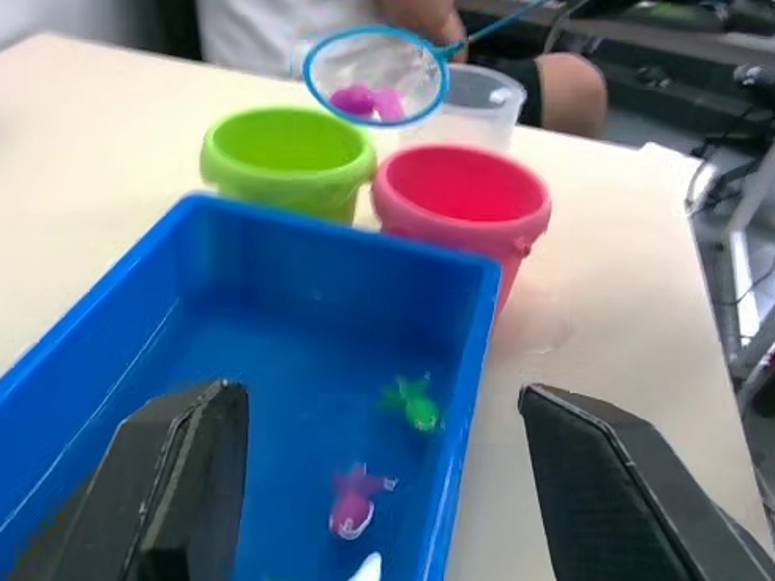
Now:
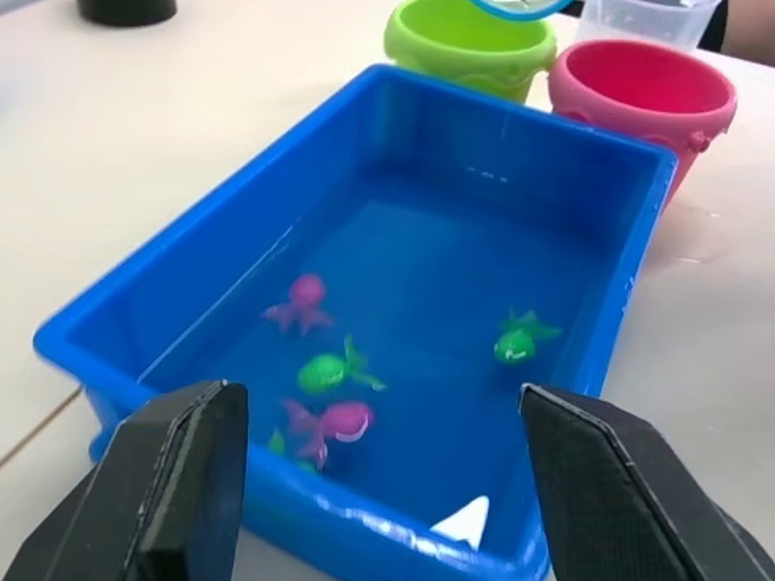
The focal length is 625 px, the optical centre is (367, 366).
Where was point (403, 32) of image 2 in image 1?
[218, 160]
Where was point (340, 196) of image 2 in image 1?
[168, 336]
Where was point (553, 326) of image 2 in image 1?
[404, 456]
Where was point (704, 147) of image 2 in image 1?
[527, 252]
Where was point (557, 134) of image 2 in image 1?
[384, 251]
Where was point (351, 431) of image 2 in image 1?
out of view
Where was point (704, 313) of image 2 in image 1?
hidden
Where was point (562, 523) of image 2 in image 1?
on the gripper
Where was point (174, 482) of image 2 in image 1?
on the gripper
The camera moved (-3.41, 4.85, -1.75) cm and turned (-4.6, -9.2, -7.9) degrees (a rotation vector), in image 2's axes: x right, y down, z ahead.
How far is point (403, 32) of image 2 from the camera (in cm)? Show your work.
In image 1: (218, 160)
Lens distortion: small
Without the rotation = (218, 160) rotated by (4.6, 9.2, 7.9) degrees = (351, 96)
Parallax in y = 96 - 32 = 64 px
Pixels from centre = 96 - 366 = -270 px
Depth = (focal length * move down - pixels from centre * move ahead) / parallax = (625 * 4.85 - (-270) * (-1.75)) / 64 = (3031.25 - 472.5) / 64 = 2558.75 / 64 = 40.0 cm
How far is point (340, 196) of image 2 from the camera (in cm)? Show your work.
In image 1: (168, 336)
Lens distortion: small
Without the rotation = (168, 336) rotated by (4.6, 9.2, 7.9) degrees = (282, 268)
Parallax in y = 268 - 196 = 72 px
Pixels from centre = 268 - 366 = -98 px
Depth = (focal length * move down - pixels from centre * move ahead) / parallax = (625 * 4.85 - (-98) * (-1.75)) / 72 = (3031.25 - 171.5) / 72 = 2859.75 / 72 = 39.7 cm
